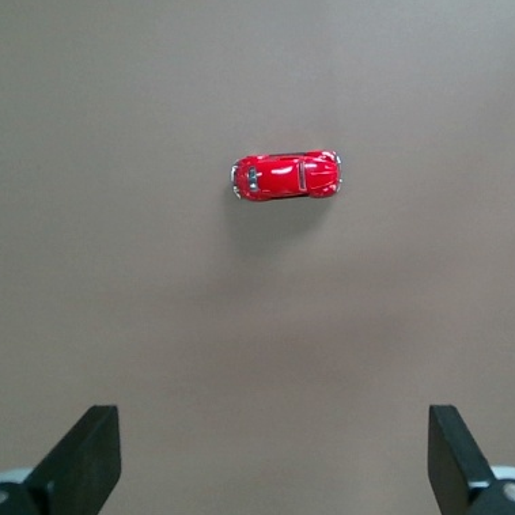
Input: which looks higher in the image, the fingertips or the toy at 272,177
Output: The toy at 272,177.
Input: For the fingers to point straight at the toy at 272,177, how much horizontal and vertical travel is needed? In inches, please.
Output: 1.0 inches to the left; 2.8 inches up.
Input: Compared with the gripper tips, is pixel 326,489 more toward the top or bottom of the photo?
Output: Bottom.
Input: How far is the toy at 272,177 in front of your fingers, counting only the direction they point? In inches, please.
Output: 14.3 inches.
